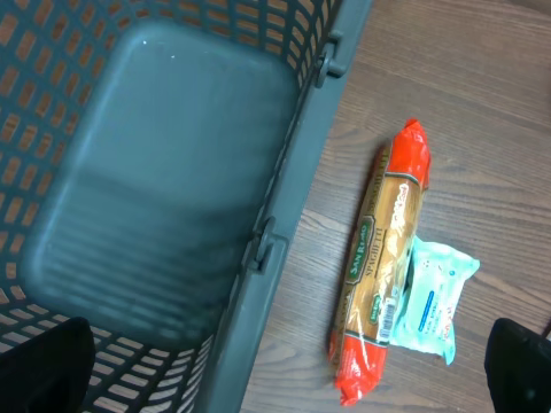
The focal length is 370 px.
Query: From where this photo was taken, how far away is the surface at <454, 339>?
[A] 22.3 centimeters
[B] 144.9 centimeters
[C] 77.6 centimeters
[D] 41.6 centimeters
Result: D
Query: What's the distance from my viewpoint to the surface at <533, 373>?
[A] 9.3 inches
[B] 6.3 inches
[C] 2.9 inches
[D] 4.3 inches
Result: C
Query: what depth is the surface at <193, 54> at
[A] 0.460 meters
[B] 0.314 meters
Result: A
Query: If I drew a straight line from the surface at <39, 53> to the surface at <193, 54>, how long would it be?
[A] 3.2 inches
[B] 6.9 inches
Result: B
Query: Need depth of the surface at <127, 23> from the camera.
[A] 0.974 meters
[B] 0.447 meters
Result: B
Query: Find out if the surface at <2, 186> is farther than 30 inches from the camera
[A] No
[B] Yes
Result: A
